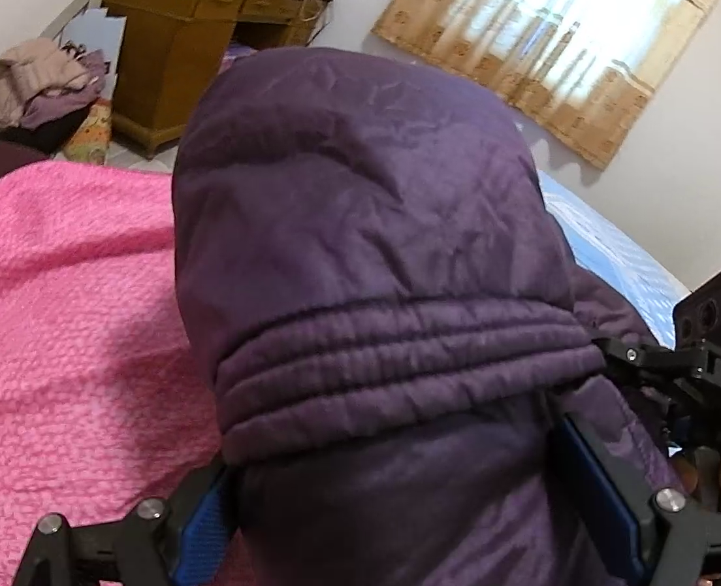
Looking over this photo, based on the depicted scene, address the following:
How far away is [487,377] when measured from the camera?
0.269 ft

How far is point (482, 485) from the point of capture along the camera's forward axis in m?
0.08

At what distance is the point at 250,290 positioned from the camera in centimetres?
8.8

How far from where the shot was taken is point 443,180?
9.7 centimetres

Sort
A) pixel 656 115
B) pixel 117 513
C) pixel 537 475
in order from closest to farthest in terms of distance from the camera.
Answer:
1. pixel 537 475
2. pixel 117 513
3. pixel 656 115

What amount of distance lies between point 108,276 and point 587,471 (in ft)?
0.82

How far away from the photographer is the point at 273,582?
0.08 metres

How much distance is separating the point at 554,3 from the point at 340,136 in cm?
222.7

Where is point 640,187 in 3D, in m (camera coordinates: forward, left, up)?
(1.843, -1.580, 0.636)

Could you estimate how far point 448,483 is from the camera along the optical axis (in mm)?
75

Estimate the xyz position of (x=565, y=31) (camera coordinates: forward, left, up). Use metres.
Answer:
(1.538, -0.996, 1.373)

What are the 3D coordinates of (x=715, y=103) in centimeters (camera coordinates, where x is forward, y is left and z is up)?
(141.4, -196.1, 114.4)

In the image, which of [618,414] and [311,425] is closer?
[311,425]

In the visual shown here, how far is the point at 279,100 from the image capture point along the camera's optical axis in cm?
10.1

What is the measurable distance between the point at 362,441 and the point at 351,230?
44mm

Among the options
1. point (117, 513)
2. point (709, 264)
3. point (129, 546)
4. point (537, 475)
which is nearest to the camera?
point (129, 546)

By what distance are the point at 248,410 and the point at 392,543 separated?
0.04 m

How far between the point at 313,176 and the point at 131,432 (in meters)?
0.14

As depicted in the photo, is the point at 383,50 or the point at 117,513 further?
the point at 383,50

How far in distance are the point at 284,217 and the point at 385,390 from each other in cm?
4.5

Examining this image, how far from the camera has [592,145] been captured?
1.80 metres

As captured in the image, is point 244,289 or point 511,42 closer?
point 244,289

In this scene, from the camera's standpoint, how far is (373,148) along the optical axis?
95mm
